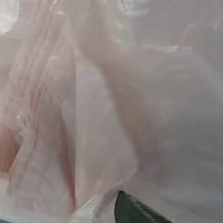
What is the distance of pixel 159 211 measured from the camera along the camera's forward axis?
18.0cm

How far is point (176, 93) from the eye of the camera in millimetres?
163

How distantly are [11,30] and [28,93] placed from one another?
0.03 metres

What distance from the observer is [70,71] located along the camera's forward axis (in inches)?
6.16

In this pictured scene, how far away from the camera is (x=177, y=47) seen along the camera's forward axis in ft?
0.52

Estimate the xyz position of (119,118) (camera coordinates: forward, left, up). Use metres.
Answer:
(0.163, -0.003, -0.003)

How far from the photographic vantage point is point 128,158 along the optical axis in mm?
165

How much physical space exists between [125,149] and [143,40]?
0.04 meters

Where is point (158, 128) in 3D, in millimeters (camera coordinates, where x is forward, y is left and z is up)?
(169, -20, -8)

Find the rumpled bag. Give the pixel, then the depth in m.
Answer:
[112, 65], 0.159 m

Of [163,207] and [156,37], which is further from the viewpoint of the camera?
[163,207]

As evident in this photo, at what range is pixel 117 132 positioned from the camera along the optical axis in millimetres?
161

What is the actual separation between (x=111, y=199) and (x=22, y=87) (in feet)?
0.22

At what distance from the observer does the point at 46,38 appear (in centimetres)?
15.6

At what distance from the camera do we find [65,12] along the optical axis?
15.3cm

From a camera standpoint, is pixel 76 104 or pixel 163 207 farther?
pixel 163 207
